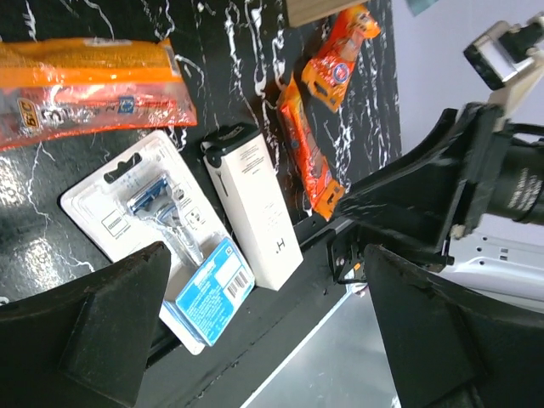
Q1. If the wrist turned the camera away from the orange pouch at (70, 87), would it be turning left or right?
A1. right

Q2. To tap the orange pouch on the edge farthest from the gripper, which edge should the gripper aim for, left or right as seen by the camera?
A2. left

